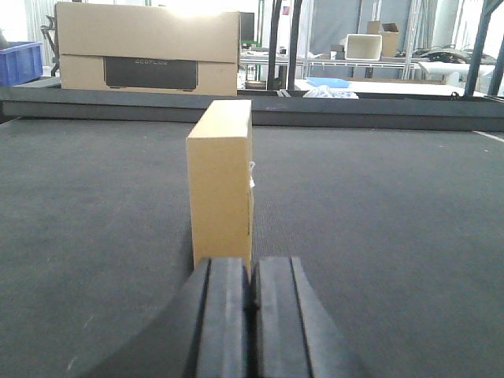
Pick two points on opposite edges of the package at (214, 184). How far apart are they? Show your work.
Real size: about 5.5 cm
Endpoints: (188, 185), (252, 183)
Apparent size = sqrt((252 - 188)^2 + (185 - 183)^2) = 64 px
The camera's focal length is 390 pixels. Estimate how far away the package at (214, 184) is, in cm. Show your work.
Depth = focal length * real size / apparent size = 390 * 5.5 / 64 = 33.5 cm
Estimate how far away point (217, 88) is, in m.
1.05
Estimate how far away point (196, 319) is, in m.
0.09
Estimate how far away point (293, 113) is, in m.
1.05
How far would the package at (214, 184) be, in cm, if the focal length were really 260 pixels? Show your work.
Depth = focal length * real size / apparent size = 260 * 5.5 / 64 = 22.3 cm
